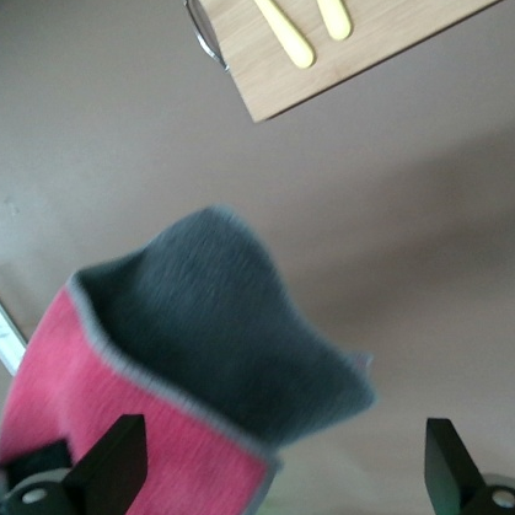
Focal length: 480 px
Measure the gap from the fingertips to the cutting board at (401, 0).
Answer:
0.397 metres
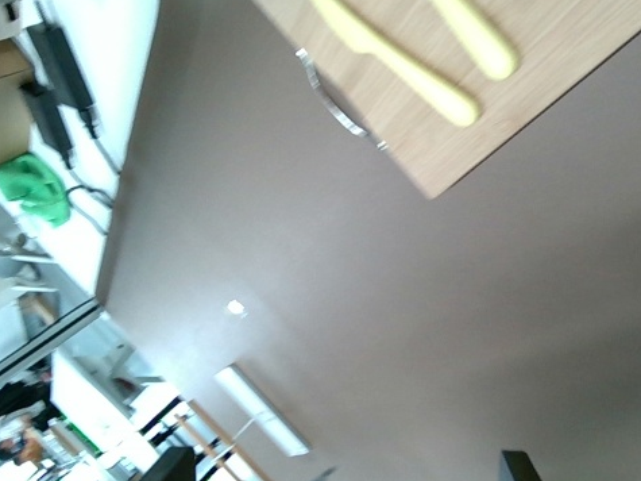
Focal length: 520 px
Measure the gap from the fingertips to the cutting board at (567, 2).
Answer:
0.286 metres
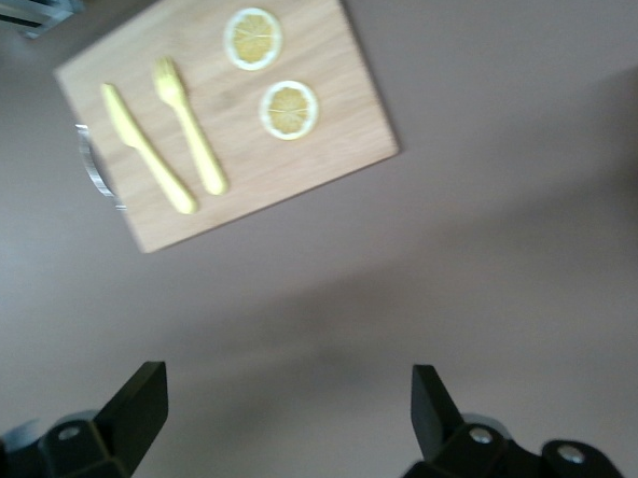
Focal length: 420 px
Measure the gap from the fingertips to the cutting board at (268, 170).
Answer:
0.311 metres
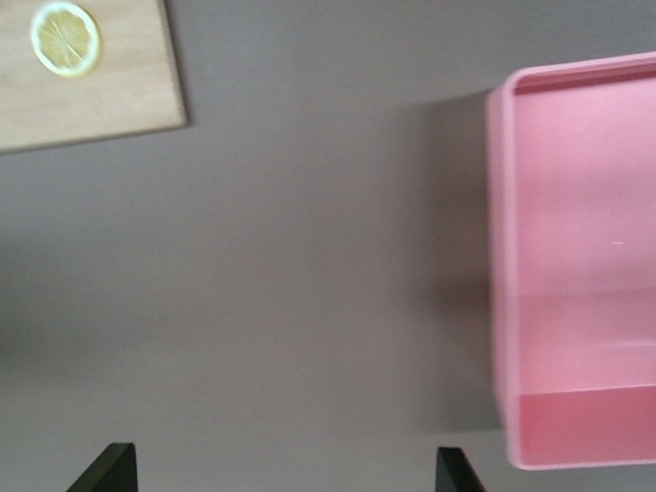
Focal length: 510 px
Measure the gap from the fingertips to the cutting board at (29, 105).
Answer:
0.439 metres
